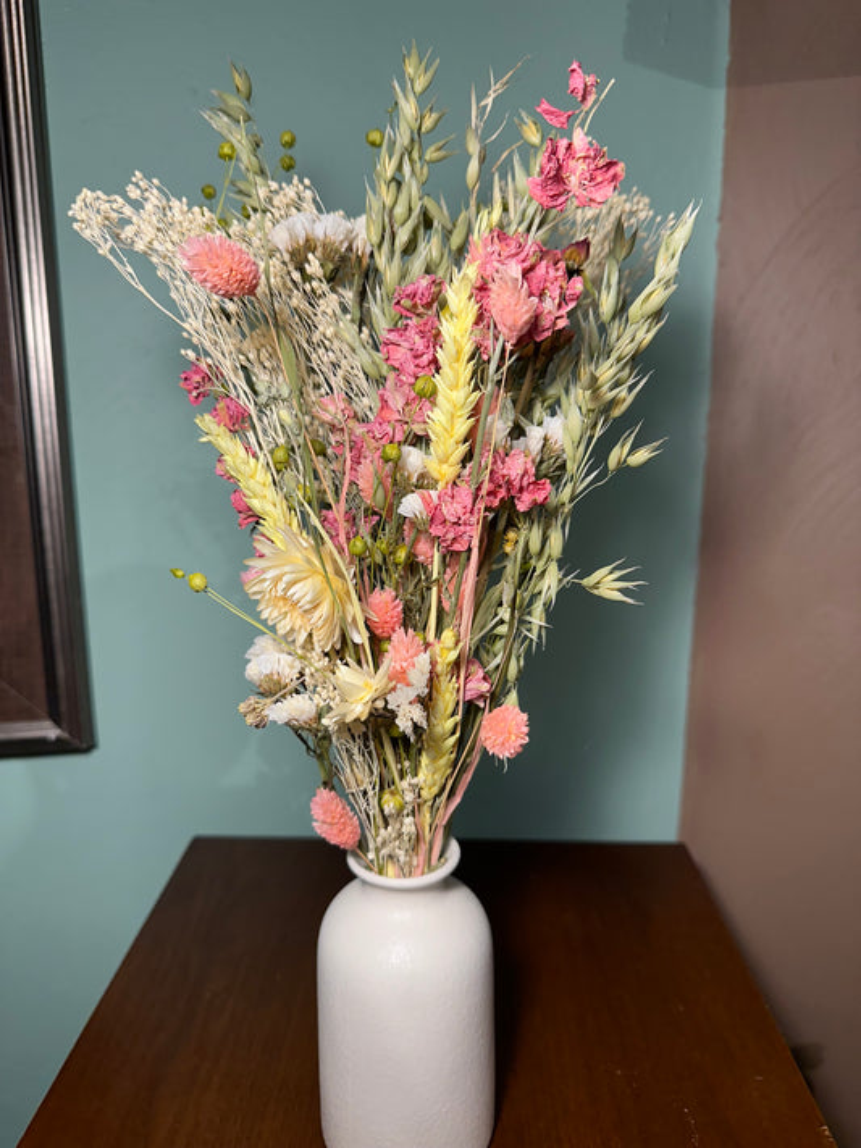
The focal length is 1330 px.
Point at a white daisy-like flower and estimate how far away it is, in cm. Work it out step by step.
Location: (320, 234)
Edges: (270, 233), (365, 238)
Span in pixels = sqrt((365 - 270)^2 + (238 - 233)^2) = 95 px
Physical span: about 4.3 cm
Distance = focal length * physical span / span in pixels = 1330 * 4.3 / 95 = 60.2 cm
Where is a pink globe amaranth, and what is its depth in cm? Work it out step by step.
Location: (220, 265)
Edges: (183, 244), (257, 286)
Span in pixels = sqrt((257 - 183)^2 + (286 - 244)^2) = 85 px
Physical span: about 3.6 cm
Distance = focal length * physical span / span in pixels = 1330 * 3.6 / 85 = 56.3 cm
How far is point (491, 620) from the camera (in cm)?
63.5
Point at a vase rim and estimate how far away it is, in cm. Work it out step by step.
Location: (407, 880)
Edges: (356, 875), (456, 867)
Span in pixels = sqrt((456 - 356)^2 + (875 - 867)^2) = 100 px
Physical span: about 4.7 cm
Distance = focal length * physical span / span in pixels = 1330 * 4.7 / 100 = 62.5 cm
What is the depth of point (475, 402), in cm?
57.4
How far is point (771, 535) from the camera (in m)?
0.811
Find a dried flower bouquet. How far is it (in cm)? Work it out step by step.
Location: (407, 428)
Edges: (394, 874), (414, 47)
Span in pixels = sqrt((414 - 394)^2 + (874 - 47)^2) = 827 px
Physical span: about 37.7 cm
Distance = focal length * physical span / span in pixels = 1330 * 37.7 / 827 = 60.6 cm
